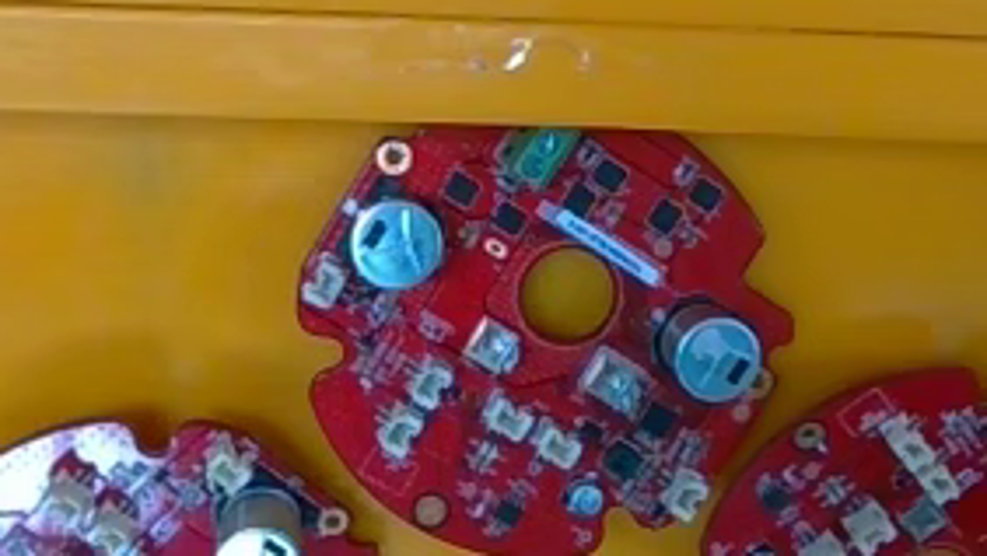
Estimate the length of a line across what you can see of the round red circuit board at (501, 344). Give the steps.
Actual span ≈ 8.6 cm
Edges: (344, 344), (782, 344)
Span in the image = 782 − 344 = 438 px
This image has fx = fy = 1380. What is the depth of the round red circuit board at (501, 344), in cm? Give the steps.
Distance from the camera = focal length × actual span / span in the image = 1380 × 8.6 / 438 = 27.1 cm
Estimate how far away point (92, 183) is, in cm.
26.0
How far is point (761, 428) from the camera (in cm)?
28.3
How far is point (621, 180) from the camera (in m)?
0.26
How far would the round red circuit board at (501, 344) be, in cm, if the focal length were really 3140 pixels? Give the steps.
Distance from the camera = focal length × actual span / span in the image = 3140 × 8.6 / 438 = 61.7 cm
